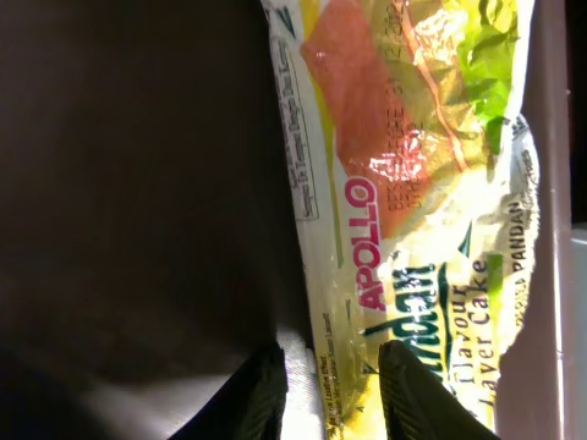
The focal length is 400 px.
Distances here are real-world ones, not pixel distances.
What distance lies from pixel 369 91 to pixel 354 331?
0.049 meters

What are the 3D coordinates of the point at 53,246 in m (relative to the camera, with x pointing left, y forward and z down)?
(0.052, 0.090, 0.006)

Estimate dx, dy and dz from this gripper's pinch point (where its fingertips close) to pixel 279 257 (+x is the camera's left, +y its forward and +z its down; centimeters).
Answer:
(1.1, 0.2, -2.5)

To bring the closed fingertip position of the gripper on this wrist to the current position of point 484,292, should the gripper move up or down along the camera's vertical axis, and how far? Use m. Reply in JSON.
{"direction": "up", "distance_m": 0.018}

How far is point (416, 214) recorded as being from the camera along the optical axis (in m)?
0.079

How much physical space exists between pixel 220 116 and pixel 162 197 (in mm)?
22

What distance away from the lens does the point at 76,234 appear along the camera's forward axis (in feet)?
0.297

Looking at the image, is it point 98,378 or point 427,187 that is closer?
point 427,187

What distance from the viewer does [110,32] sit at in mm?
84

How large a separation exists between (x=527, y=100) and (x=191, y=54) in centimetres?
7.7

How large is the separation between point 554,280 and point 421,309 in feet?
0.150

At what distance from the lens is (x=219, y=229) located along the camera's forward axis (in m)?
0.094

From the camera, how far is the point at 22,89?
8.4 centimetres

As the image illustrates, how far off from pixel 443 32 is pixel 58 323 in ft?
0.333

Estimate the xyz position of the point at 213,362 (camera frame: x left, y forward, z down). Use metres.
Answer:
(0.020, 0.100, 0.035)

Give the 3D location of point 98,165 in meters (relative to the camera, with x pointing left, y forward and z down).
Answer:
(0.041, 0.088, -0.012)

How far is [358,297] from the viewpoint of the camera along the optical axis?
0.273 feet

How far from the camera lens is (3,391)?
3.76 inches

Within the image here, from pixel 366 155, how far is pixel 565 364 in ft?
0.293

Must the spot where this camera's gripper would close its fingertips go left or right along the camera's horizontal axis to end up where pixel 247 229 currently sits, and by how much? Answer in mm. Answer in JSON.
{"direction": "left", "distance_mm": 18}

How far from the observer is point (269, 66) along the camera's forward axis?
0.290 feet

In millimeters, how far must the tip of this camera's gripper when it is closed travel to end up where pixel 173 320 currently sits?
37

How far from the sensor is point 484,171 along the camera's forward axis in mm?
77
